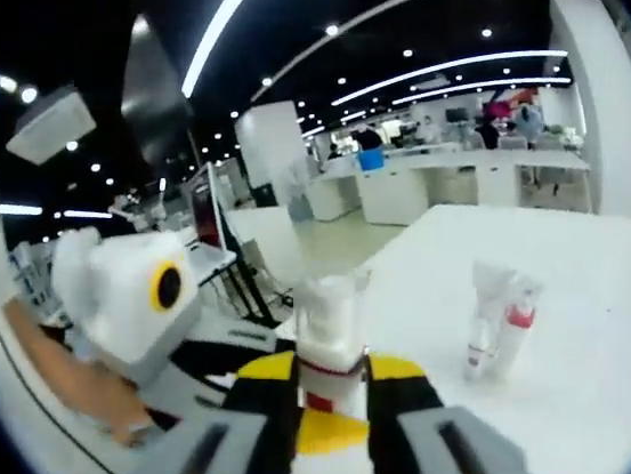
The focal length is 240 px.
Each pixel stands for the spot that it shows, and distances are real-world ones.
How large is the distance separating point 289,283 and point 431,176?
7.422ft

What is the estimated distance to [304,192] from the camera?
4320 millimetres

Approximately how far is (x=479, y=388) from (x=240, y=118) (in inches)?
209.02

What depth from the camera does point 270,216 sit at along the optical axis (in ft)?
6.876

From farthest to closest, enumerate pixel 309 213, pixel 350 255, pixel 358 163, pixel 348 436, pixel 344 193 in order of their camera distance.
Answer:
pixel 309 213 → pixel 344 193 → pixel 358 163 → pixel 350 255 → pixel 348 436

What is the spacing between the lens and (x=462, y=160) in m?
2.082

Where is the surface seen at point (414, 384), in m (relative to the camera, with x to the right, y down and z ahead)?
(0.038, 0.058, 0.075)

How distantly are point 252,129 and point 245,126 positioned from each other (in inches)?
9.85

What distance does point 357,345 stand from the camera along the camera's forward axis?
0.094 metres

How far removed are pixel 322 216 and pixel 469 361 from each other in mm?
3793

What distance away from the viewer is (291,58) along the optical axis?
9.272ft

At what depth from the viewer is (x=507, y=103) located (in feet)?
9.351

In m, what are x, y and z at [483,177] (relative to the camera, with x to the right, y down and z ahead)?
(1.549, -0.580, 1.780)

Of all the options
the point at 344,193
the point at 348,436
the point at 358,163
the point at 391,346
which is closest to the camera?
the point at 348,436

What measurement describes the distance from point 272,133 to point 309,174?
129.9 cm

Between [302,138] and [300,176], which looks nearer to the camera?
[300,176]

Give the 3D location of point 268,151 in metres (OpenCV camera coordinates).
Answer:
(-0.925, -1.671, 4.399)

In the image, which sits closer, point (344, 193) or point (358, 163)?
point (358, 163)

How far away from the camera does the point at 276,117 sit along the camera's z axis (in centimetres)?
444.5

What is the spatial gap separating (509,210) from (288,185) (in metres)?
4.229

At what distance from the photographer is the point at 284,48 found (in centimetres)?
249.7

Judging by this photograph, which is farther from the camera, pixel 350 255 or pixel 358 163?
pixel 358 163

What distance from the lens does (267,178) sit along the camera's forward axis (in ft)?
15.044
